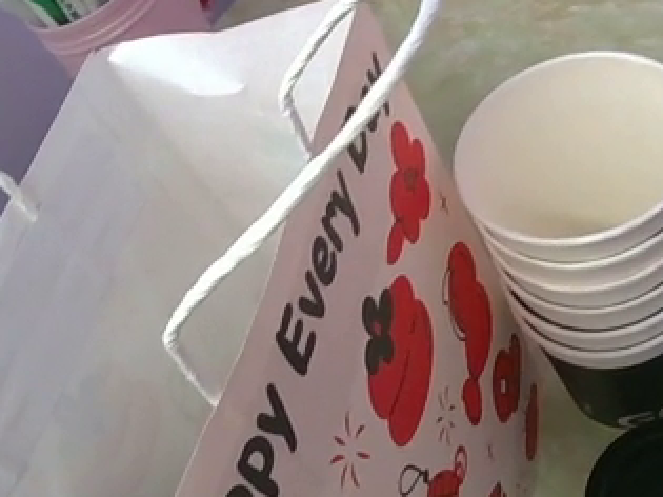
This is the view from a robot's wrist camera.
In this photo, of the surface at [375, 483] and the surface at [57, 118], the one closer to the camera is the surface at [375, 483].
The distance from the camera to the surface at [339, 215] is twenty-four centimetres.
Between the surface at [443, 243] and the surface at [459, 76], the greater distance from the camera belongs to the surface at [459, 76].
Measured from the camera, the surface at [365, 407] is twenty-five centimetres away.
